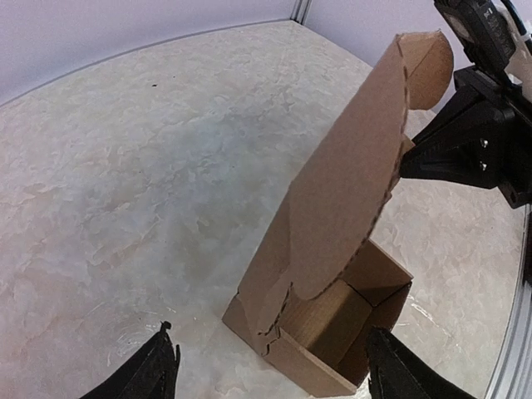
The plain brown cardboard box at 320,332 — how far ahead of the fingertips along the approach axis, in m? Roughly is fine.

~0.09 meters.

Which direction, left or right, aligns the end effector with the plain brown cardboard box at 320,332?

Right.

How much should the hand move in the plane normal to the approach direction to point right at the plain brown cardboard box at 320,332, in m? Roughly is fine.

Right 0.04 meters, down 0.12 meters.

